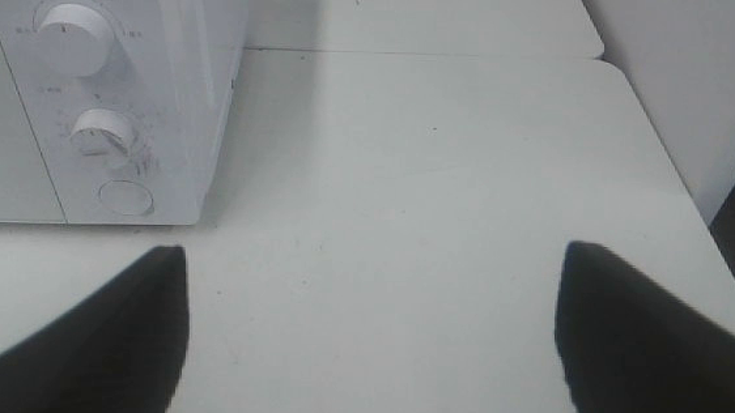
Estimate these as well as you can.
the round button located at (76, 38) side-to-side offset relative to the gripper (centimetres)	15 left
the round button located at (76, 38) ahead of fingertips along the approach axis (centimetres)	24
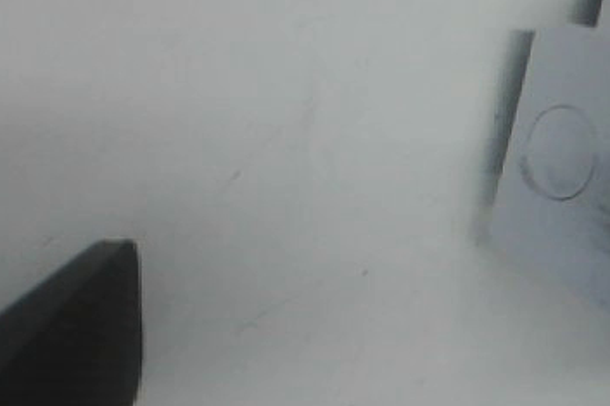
the round button located at (559, 158) side-to-side offset relative to the gripper (centimetres)	7 right
the round button located at (559, 158) ahead of fingertips along the approach axis (centimetres)	20
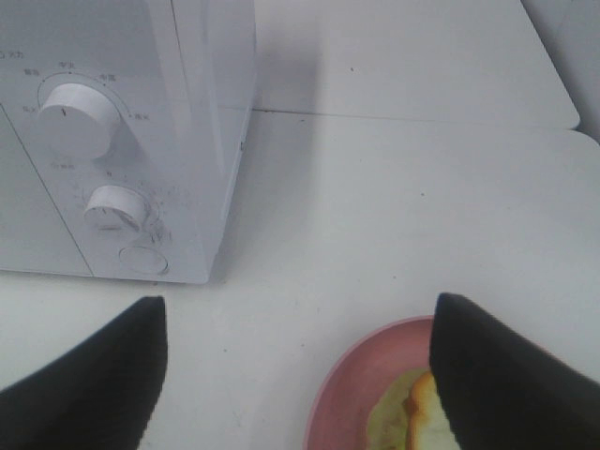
the shallow round pink plate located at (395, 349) side-to-side offset relative to the gripper (centimetres)	7 right
the round button located at (78, 119) ahead of fingertips along the approach axis (centimetres)	14
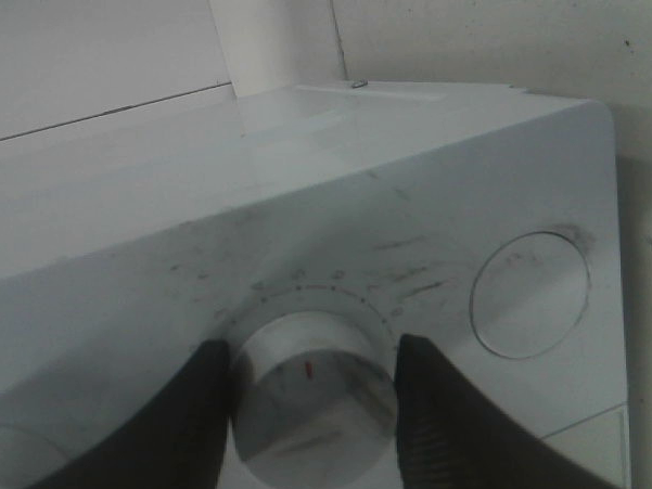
the round button located at (529, 295) side-to-side offset relative to the gripper (centimetres)	6 right
